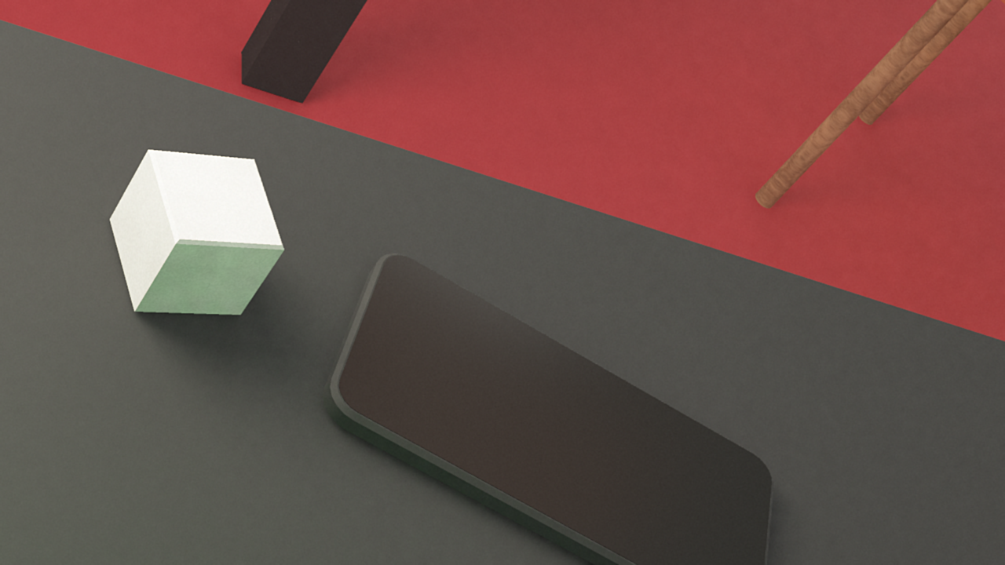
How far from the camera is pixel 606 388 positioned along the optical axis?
0.528 m

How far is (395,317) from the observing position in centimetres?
49.9

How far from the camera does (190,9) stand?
6.144 ft

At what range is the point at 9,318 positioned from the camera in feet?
1.432

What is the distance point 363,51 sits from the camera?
6.522ft

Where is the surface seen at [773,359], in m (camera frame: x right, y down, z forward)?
(0.098, 0.028, 0.598)

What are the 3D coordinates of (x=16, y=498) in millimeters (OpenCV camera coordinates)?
(-119, 53, 404)

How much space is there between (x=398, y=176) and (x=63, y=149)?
0.117m

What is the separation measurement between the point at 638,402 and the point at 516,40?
5.504 ft

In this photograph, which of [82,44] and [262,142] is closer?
[262,142]

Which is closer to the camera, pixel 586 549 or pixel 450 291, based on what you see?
pixel 586 549

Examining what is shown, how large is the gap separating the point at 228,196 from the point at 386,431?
3.14 inches

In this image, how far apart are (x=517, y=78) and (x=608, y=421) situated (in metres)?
1.629

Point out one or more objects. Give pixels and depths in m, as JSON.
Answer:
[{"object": "block", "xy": [195, 234], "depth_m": 0.443}]

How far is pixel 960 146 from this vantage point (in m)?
2.631

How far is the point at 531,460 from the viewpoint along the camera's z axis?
0.491 metres

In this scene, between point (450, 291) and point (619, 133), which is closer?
point (450, 291)

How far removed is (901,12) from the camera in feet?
9.272
